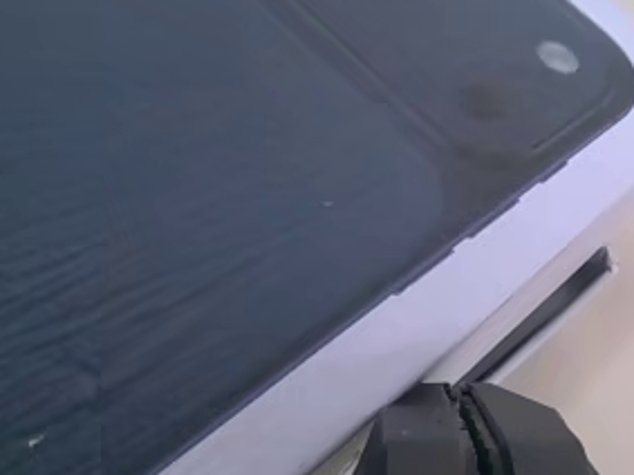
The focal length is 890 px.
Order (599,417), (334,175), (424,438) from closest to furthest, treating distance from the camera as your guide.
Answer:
(424,438) → (334,175) → (599,417)

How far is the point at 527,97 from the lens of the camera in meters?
0.129

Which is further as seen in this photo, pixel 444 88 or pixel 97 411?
pixel 444 88

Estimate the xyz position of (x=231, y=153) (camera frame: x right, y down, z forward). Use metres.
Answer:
(-0.010, -0.010, 0.108)

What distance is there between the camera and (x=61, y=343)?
0.295 feet

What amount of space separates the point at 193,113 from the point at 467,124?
0.037 metres

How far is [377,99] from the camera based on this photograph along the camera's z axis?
4.73 inches

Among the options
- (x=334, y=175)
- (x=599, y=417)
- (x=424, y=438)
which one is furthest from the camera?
(x=599, y=417)

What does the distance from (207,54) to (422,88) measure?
2.9 centimetres

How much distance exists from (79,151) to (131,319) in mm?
22

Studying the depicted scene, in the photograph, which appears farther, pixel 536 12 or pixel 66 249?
pixel 536 12

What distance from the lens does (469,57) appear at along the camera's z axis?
0.427 ft

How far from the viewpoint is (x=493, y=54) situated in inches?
5.19

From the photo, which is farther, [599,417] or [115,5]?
[599,417]

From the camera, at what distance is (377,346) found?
0.321ft

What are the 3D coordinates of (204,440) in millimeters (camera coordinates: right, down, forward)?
(-11, 20, 87)

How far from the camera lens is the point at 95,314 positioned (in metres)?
0.093

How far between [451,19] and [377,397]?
6.4 centimetres

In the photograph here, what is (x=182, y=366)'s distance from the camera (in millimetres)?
91

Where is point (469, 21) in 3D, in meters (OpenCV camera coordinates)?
(0.023, -0.032, 0.135)

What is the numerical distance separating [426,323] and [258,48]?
4.4 centimetres

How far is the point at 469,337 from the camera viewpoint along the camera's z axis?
0.103m

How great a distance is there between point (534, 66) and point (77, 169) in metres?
0.069
